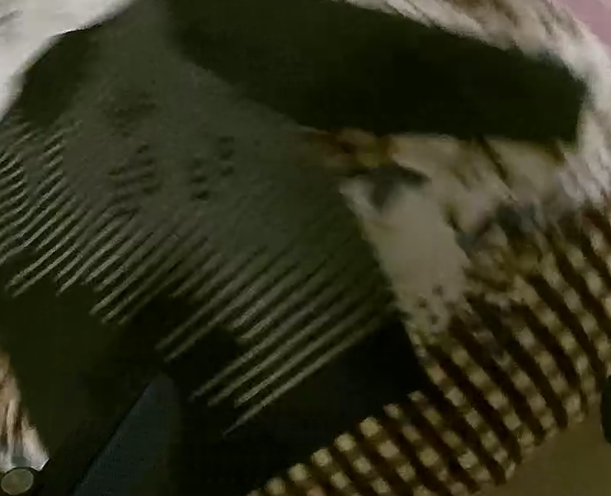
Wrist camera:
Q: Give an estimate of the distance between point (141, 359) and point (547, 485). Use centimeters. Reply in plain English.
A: Going straight from point (141, 359) to point (547, 485) covers 78.1 cm.
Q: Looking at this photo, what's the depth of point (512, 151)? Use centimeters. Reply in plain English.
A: The camera is separated from point (512, 151) by 47.7 cm.
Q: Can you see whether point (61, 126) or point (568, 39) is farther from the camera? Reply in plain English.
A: Of point (61, 126) and point (568, 39), the more remote from the camera is point (61, 126).
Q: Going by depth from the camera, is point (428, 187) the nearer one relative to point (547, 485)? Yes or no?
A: Yes.
